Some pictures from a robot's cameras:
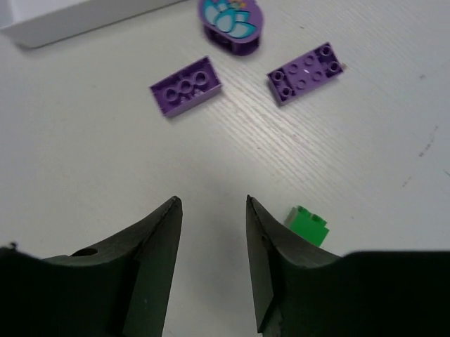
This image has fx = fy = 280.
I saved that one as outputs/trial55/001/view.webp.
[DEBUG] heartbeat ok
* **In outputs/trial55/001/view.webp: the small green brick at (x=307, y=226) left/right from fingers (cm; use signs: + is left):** -7.9
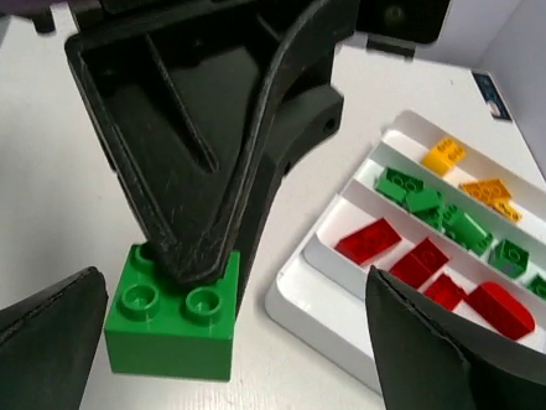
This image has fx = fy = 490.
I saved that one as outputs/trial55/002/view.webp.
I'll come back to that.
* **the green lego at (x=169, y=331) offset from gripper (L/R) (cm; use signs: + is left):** 1.5
